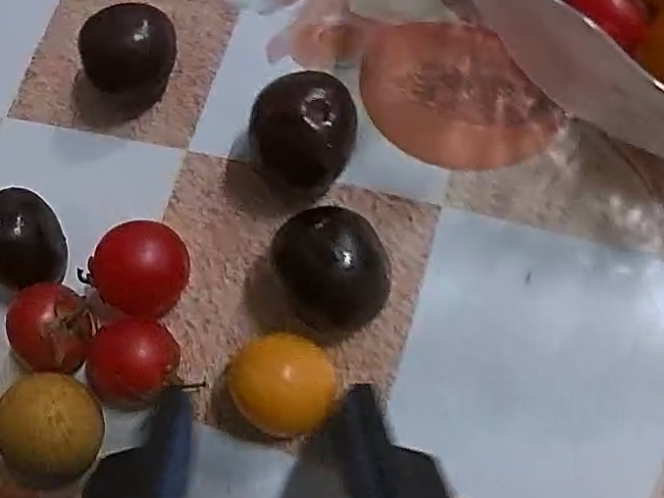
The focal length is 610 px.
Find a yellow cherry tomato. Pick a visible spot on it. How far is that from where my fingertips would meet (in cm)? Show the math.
Where the fingertips would meet: at (269, 420), depth ~ 12.9 cm
Yellow cherry tomato: at (281, 384), depth ~ 11.7 cm
Forward = object depth - fingertip depth = 11.7 - 12.9 = -1.2 cm
Right of the fingertips ~ 0.2 cm
Down from the fingertips ~ -1.1 cm
Straight-line distance = sqrt(forward**2 + right**2 + down**2) = sqrt((-1.2)**2 + 0.2**2 + (-1.1)**2) = 1.6 cm
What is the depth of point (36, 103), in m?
0.174
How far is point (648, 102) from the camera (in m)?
0.086
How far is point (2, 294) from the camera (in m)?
0.161
